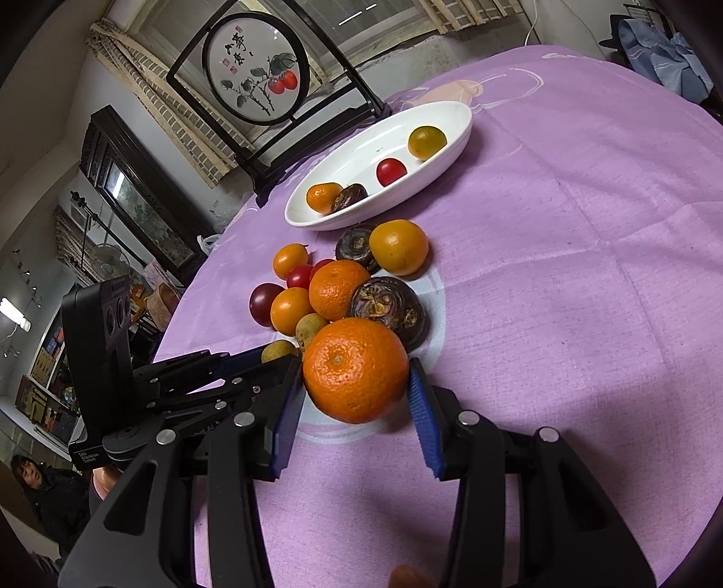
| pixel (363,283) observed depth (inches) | 6 |
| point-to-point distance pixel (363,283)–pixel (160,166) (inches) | 73 |
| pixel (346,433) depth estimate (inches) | 6 |
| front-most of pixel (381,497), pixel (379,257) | pixel (381,497) |
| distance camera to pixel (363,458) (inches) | 5 |
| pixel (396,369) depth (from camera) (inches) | 4 |
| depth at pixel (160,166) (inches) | 51 |
